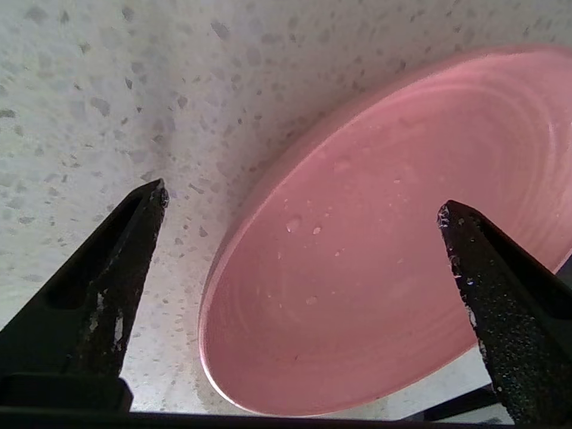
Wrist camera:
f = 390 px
[INFO] the pink plate @ (410, 208) z distance from camera (cm): 17.6
[INFO] camera-to-pixel (320, 299) distance (cm): 18.5
[INFO] range pixel (12, 217) to pixel (368, 202) (cm): 12.8
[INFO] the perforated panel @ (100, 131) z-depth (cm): not in this picture
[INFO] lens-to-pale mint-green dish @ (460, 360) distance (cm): no pale mint-green dish in view
